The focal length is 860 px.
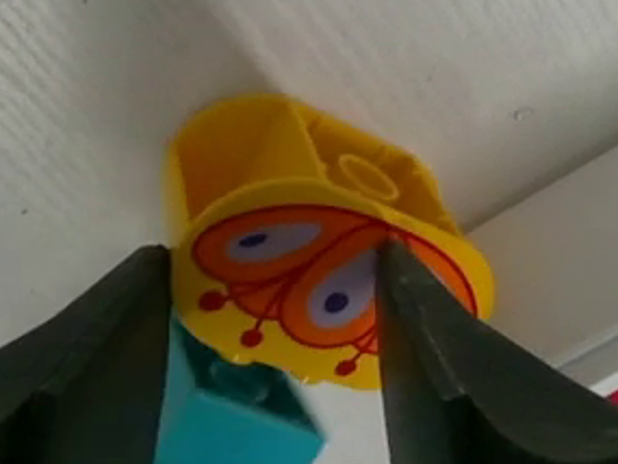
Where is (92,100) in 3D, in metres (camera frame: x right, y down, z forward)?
(-0.041, -0.025, 0.159)

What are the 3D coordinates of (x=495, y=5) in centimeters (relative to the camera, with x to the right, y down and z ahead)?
(3.6, -4.3, 16.0)

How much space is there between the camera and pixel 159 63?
0.156 meters

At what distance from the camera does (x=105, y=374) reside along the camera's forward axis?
0.319 feet

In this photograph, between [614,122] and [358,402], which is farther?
[358,402]

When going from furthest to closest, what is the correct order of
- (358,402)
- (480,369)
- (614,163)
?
(358,402) > (614,163) > (480,369)

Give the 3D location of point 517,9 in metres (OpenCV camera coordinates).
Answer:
(0.040, -0.043, 0.161)

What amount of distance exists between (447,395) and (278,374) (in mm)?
89

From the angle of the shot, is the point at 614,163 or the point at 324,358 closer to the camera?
the point at 324,358

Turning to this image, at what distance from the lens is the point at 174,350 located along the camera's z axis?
0.156m

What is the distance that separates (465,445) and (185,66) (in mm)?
107

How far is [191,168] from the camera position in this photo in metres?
0.157

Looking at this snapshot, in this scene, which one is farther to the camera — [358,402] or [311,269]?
[358,402]

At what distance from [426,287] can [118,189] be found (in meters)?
0.077

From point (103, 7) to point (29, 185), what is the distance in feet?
0.133

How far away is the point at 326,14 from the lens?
0.156 metres

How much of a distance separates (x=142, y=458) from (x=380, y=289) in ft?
0.138

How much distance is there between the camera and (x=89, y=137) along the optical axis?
0.163m

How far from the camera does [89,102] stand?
0.522 feet

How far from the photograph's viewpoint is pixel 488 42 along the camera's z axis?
16.4 cm

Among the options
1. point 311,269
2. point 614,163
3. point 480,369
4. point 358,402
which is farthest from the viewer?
point 358,402

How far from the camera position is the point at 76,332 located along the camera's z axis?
10.3 centimetres

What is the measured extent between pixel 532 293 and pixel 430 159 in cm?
3.4
